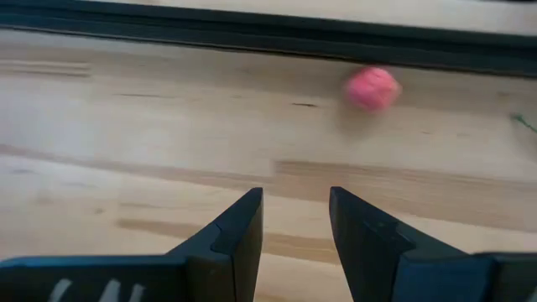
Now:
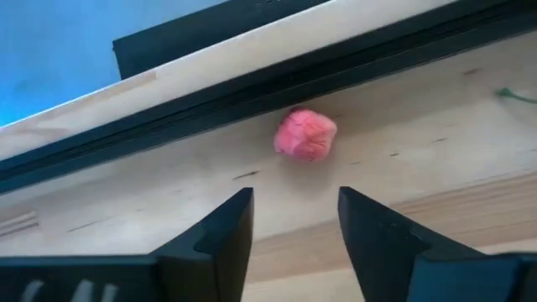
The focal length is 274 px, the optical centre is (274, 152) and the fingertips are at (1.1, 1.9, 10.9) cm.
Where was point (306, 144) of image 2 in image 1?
[376, 94]
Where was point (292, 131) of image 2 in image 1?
[370, 79]
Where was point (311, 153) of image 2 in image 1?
[374, 104]
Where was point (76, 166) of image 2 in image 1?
[150, 37]
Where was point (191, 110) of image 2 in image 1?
[293, 31]
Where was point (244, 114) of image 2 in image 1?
[334, 51]
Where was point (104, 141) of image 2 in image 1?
[191, 24]
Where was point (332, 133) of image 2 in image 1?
[396, 95]
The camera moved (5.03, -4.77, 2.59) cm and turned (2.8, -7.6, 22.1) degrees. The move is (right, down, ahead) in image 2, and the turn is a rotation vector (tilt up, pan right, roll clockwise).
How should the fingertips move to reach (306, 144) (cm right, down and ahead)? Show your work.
Match in image 1: (376, 94)
Lens distortion: small
With the camera's turn undone = (376, 94) rotated by (-2.8, 7.6, -22.1) degrees = (388, 62)
Parallax in x = 388 − 306 = 82 px
Pixels from centre = 388 − 274 = 114 px
Depth = (focal length × move right − pixels from centre × move ahead) ÷ parallax = (274 × 5.03 − 114 × 2.59) ÷ 82 = (1378.22 − 295.26) ÷ 82 = 1082.96 ÷ 82 = 13.2 cm
Right of the camera = (x − centre x) × depth ÷ focal length = (306 − 274) × 13.2 ÷ 274 = 1.5 cm
Down from the camera = (y − centre y) × depth ÷ focal length = (144 − 152) × 13.2 ÷ 274 = -0.4 cm
Offset = (right, down, depth) − fingertips = (1.5, -0.4, 13.2) − (1.1, 1.9, 10.9) = (0.4, -2.3, 2.3) cm
Would closing now pinch that exact spot? no
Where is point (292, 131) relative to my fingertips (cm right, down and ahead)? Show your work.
Match in image 1: (370, 79)
Lens distortion: small
With the camera's turn undone = (370, 79) rotated by (-2.8, 7.6, -22.1) degrees = (376, 51)
Parallax in x = 376 − 292 = 84 px
Pixels from centre = 376 − 274 = 102 px
Depth = (focal length × move right − pixels from centre × move ahead) ÷ parallax = (274 × 5.03 − 102 × 2.59) ÷ 84 = (1378.22 − 264.18) ÷ 84 = 1114.04 ÷ 84 = 13.3 cm
Right of the camera = (x − centre x) × depth ÷ focal length = (292 − 274) × 13.3 ÷ 274 = 0.9 cm
Down from the camera = (y − centre y) × depth ÷ focal length = (131 − 152) × 13.3 ÷ 274 = -1.0 cm
Offset = (right, down, depth) − fingertips = (0.9, -1.0, 13.3) − (1.1, 1.9, 10.9) = (-0.2, -2.9, 2.4) cm
Would closing now pinch that exact spot? no
